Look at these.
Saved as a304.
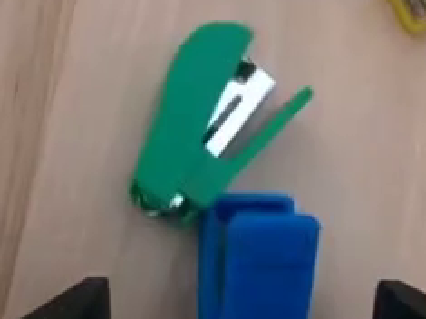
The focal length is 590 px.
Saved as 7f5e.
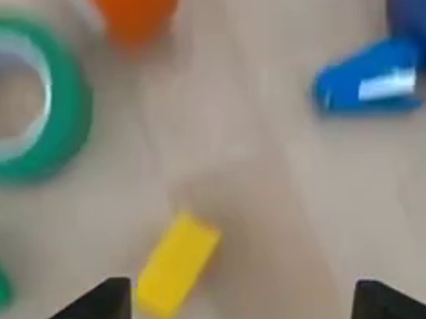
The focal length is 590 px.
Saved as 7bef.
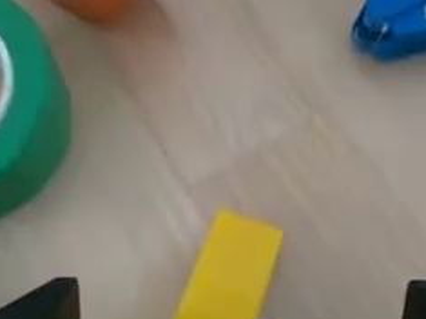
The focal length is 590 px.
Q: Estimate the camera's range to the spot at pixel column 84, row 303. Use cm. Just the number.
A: 15.0
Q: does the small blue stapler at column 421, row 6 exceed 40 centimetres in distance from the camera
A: No.
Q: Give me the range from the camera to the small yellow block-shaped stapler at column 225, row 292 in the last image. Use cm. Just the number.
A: 13.2
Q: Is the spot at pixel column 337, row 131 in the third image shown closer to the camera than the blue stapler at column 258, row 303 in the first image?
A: No.
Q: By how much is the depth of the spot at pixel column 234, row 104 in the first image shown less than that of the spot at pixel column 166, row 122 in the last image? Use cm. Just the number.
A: 5.0
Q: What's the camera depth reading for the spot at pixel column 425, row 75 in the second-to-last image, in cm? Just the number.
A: 22.6
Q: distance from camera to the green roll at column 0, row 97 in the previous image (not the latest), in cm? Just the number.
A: 23.1
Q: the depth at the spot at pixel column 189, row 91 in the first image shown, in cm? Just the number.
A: 11.3
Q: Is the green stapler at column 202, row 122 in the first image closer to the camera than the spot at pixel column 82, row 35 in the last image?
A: Yes.
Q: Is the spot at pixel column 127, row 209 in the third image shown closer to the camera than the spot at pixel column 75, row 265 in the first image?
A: No.
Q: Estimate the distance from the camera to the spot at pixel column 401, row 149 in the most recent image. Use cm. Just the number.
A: 16.5
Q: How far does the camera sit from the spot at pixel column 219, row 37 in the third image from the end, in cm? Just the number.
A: 11.7
